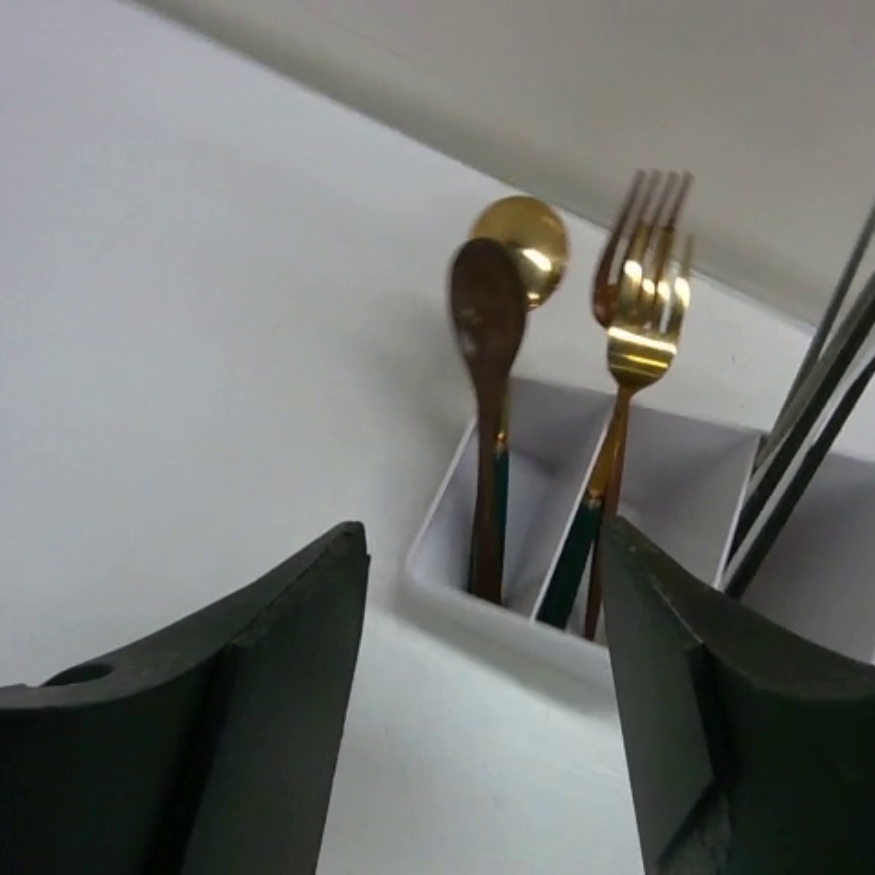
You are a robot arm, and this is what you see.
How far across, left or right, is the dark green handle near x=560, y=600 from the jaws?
2.5 cm to the right
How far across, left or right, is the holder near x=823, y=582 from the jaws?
11.9 cm to the right
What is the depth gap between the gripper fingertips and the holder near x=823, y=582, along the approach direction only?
4.6 cm
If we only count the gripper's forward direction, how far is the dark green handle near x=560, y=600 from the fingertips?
5.1 cm
